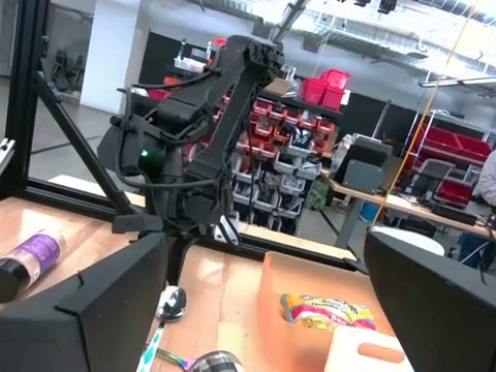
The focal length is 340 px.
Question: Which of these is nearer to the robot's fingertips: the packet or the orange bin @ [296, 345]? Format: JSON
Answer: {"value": "orange bin"}

